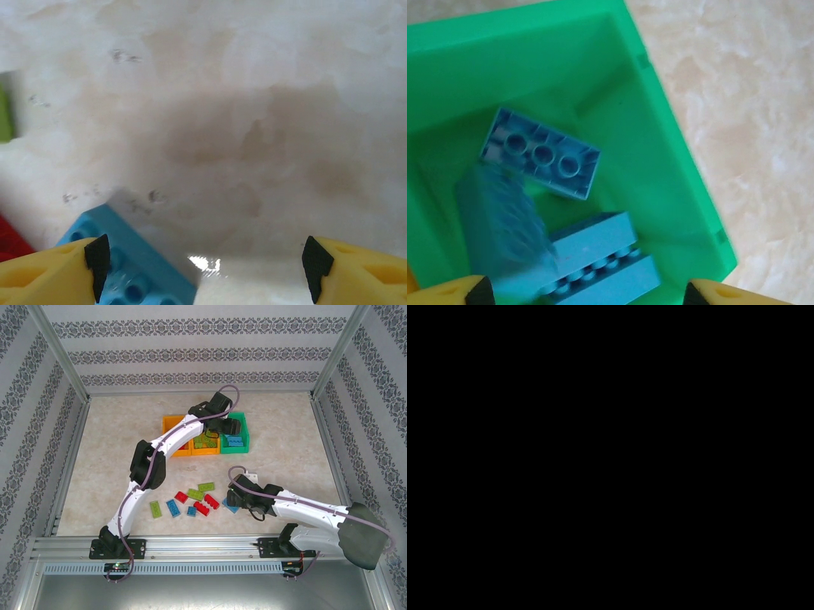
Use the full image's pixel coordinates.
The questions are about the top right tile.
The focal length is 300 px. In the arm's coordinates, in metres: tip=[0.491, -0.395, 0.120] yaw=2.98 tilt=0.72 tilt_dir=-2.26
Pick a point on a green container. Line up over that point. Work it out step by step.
Green container: pixel (665, 151)
Where the gripper would land: (524, 261)
Error right in the picture ≈ 0.047 m
Error up in the picture ≈ 0.055 m
Picture right, in the arm's axes = (cos(yaw), sin(yaw)) = (cos(2.98), sin(2.98)) = (-0.987, 0.161)
Picture up, in the arm's axes = (-sin(yaw), cos(yaw)) = (-0.161, -0.987)
Move = error right × picture right + error up × picture up = 0.047 × (-0.987, 0.161) + 0.055 × (-0.161, -0.987) = (-0.055, -0.047) m
Target = tip + move = (0.491, -0.395) + (-0.055, -0.047) = (0.436, -0.442) m
Distance to move = √((-0.055)² + (-0.047)²) = 0.072 m
Lined up before moving (within 0.02 m)? 0.072 ≥ 0.02, so no
